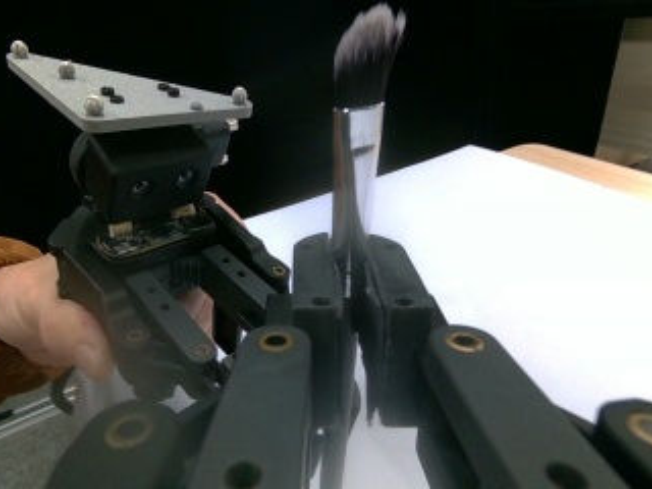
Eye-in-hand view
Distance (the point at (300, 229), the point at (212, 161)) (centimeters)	28
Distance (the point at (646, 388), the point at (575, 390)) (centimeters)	4
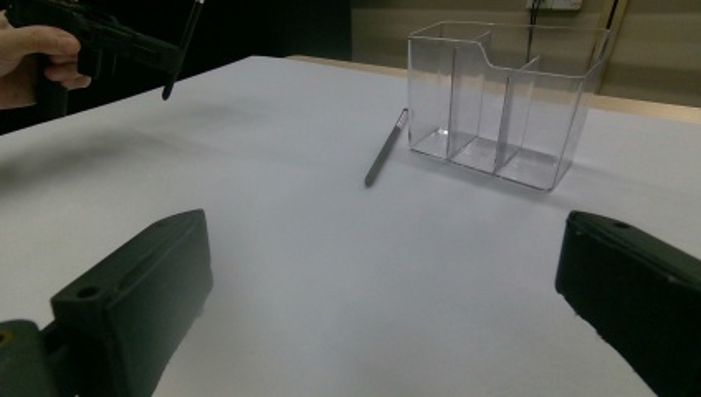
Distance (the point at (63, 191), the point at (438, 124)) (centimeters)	35
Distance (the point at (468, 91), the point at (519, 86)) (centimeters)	4
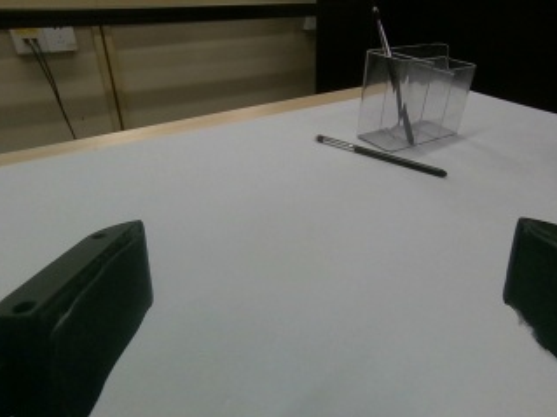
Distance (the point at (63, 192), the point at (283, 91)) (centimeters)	163
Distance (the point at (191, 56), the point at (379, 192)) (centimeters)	139
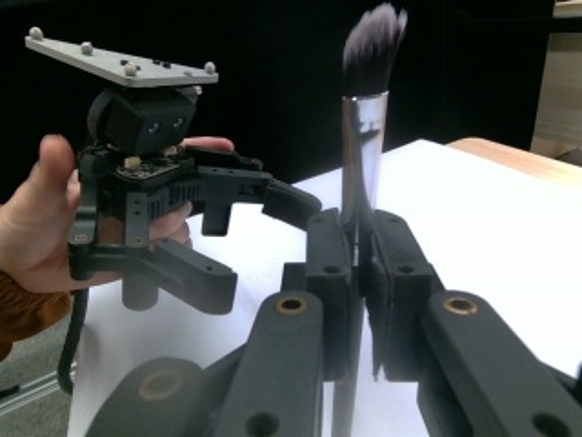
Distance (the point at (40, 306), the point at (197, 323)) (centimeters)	11
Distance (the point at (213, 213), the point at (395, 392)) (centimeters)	17
